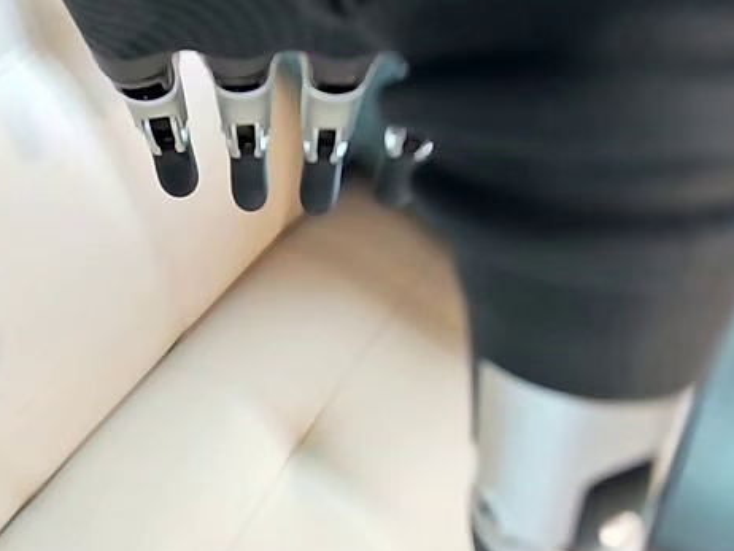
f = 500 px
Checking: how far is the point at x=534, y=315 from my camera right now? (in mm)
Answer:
63 mm
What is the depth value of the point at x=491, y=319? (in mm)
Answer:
68 mm
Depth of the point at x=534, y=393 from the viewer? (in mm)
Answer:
69 mm
